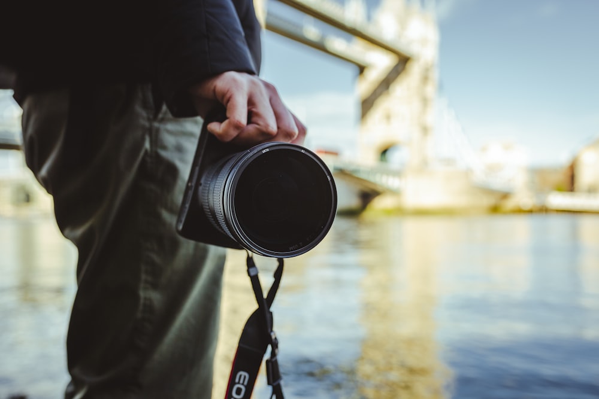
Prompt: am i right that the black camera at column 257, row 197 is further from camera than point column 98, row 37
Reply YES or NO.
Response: NO

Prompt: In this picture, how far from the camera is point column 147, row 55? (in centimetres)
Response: 80.2 cm

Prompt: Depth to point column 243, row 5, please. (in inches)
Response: 34.3 in

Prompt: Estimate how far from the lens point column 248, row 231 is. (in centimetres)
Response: 68.6 cm

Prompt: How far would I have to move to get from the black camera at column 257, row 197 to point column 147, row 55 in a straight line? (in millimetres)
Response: 201 mm

